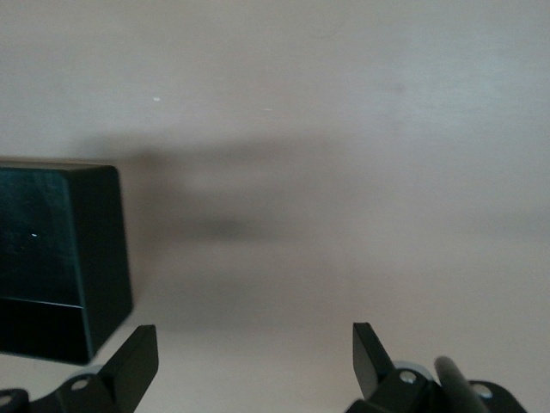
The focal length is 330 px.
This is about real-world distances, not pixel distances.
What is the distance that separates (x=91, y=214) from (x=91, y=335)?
13.9 centimetres

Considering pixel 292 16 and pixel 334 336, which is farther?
pixel 334 336

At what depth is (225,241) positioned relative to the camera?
1.436 feet

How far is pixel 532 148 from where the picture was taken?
0.344m

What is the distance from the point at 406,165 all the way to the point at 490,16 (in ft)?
0.533

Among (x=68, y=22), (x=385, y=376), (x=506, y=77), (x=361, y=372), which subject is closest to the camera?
(x=385, y=376)

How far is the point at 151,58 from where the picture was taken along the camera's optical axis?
399 millimetres

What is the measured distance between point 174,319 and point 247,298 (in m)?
0.120

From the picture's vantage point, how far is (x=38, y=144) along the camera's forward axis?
1.499 feet

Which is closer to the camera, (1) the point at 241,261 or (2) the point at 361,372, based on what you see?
(2) the point at 361,372

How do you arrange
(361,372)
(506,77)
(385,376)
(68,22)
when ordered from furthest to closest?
(68,22) > (506,77) > (361,372) > (385,376)

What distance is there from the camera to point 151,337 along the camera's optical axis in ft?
0.467

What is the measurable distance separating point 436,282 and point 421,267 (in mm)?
26

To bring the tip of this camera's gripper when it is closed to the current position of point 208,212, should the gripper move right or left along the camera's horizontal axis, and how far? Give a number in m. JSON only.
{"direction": "left", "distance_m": 0.079}

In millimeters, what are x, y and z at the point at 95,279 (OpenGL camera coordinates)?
(-212, -83, -386)

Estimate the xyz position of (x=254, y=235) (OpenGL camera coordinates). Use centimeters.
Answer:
(-2.9, -3.5, -42.8)

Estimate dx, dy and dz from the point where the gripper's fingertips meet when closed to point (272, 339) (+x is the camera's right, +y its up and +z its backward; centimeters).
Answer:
(0.5, -12.3, -29.7)

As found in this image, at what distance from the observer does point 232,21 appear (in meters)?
0.372

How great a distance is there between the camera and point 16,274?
0.481 m

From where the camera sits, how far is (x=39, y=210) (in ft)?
1.453

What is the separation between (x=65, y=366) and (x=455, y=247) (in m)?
0.594

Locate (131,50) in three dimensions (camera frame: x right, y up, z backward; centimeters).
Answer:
(-17.8, 19.1, -40.1)

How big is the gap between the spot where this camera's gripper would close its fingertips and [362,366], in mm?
55

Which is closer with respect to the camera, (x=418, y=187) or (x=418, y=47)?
(x=418, y=47)

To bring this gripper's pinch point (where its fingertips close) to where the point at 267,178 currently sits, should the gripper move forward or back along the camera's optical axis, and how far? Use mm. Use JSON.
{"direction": "forward", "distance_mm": 243}

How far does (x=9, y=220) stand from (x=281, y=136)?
395 millimetres

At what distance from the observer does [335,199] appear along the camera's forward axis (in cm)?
39.7
